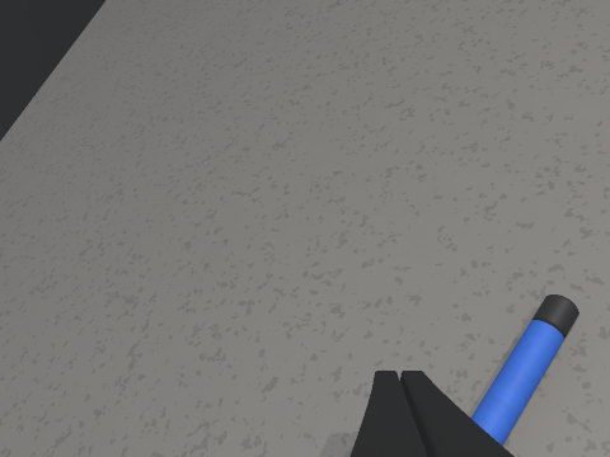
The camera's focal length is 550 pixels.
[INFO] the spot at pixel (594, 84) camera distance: 20.8 centimetres
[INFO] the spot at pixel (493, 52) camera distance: 24.9 centimetres
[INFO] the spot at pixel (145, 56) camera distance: 43.9 centimetres
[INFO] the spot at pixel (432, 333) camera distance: 16.8 centimetres
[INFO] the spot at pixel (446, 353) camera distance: 16.2 centimetres
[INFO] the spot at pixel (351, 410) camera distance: 16.3 centimetres
